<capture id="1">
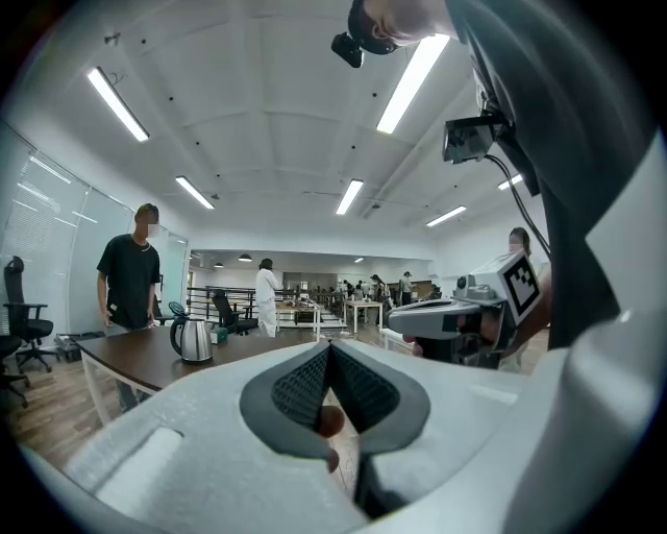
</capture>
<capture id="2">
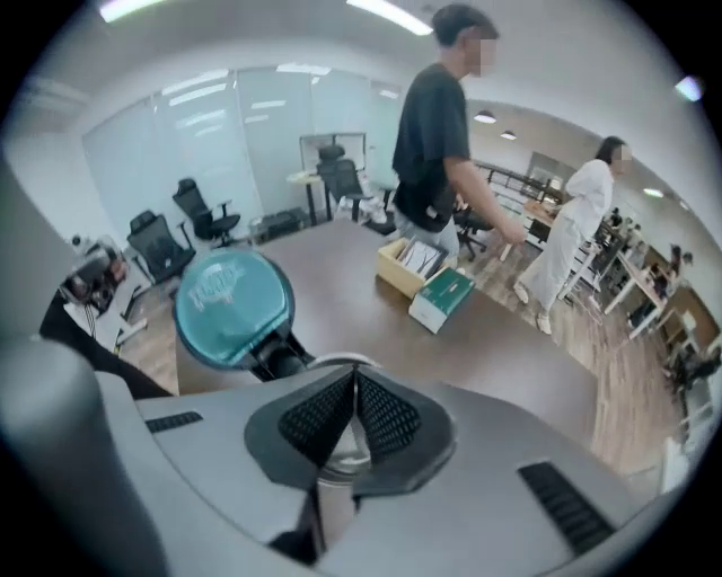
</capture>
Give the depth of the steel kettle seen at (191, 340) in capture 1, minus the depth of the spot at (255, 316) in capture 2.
0.45m
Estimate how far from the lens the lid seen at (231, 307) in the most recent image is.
approximately 0.10m
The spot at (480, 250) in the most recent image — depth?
approximately 2.01m
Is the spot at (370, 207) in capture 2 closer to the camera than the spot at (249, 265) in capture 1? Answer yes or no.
yes
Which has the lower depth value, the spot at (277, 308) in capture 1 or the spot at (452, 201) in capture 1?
the spot at (277, 308) in capture 1
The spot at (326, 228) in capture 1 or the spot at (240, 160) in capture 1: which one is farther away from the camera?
the spot at (326, 228) in capture 1
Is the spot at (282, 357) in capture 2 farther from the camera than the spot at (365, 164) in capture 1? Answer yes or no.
no
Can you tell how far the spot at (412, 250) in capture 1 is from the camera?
approximately 5.19m
